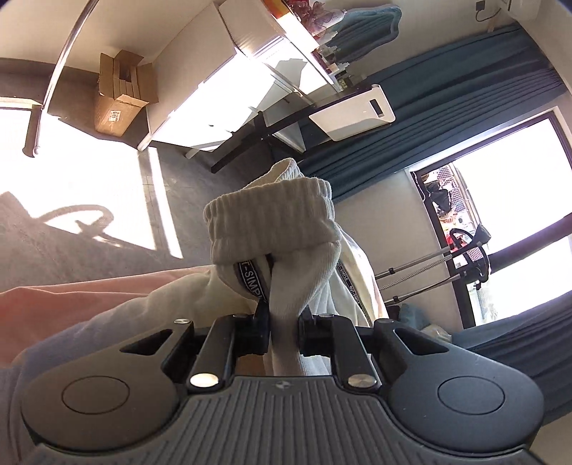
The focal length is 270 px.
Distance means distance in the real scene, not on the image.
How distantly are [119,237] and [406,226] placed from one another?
1583 millimetres

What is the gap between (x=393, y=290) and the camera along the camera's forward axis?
1586mm

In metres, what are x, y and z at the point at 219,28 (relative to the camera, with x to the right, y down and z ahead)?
(-0.214, -0.706, 0.672)

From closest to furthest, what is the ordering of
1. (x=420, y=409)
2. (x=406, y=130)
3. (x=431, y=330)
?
(x=420, y=409), (x=431, y=330), (x=406, y=130)

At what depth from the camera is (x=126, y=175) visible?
862mm

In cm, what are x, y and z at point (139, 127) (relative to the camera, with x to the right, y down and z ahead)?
(-60.5, -47.1, 94.1)

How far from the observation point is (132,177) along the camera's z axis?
2.897 feet

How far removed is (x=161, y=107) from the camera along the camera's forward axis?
2.716 ft

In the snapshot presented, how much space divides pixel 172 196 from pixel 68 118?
1.844 feet

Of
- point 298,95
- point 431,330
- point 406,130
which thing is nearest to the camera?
point 298,95

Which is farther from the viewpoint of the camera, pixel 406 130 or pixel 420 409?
pixel 406 130

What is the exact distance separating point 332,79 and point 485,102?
44.00 inches

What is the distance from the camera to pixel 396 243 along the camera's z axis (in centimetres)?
164.3

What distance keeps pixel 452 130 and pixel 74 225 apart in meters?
1.929

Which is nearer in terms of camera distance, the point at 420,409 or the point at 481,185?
the point at 420,409

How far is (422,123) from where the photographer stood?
1412 millimetres

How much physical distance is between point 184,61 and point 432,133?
4.687 feet

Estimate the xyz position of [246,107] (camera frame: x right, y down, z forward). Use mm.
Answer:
(-141, -506, 935)

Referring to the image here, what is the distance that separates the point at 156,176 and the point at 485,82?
2.007m

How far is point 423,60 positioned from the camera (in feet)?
4.335

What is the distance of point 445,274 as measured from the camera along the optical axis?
5.009 ft

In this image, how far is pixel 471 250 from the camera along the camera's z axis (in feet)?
3.838

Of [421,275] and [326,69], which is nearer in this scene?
[326,69]
